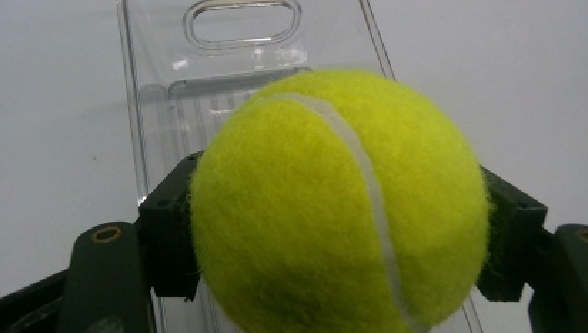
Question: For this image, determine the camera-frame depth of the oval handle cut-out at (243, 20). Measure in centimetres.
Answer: 21.2 centimetres from the camera.

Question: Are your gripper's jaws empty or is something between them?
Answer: Something is between them: a ball.

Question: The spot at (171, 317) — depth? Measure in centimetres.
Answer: Roughly 16.0 centimetres from the viewpoint.

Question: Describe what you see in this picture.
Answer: A fuzzy yellow-green tennis ball sits between two black gripper jaws, above a clear plastic item with an oval cut-out on a pale surface.

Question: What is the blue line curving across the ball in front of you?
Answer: It's a whitish seam, not blue.

